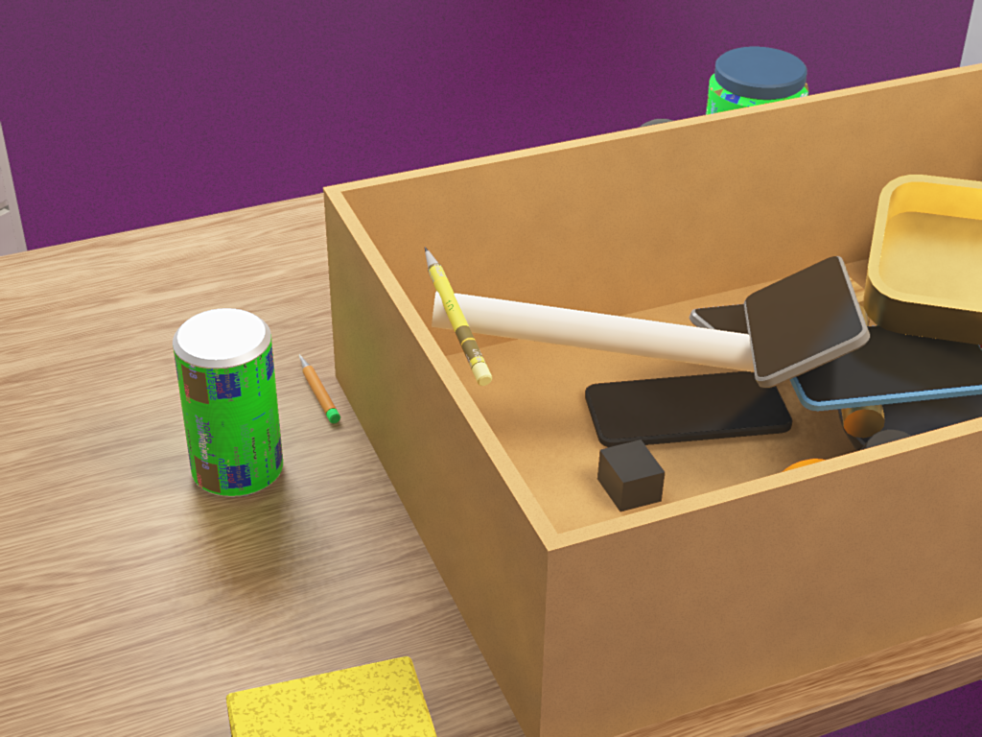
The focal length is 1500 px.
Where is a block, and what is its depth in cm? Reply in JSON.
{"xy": [630, 475], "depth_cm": 104.2}
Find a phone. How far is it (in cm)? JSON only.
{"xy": [893, 372], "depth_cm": 100.8}
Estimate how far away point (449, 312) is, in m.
1.014
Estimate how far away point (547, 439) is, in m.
1.116
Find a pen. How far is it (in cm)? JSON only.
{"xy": [458, 321], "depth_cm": 100.5}
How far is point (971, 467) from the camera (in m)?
0.882
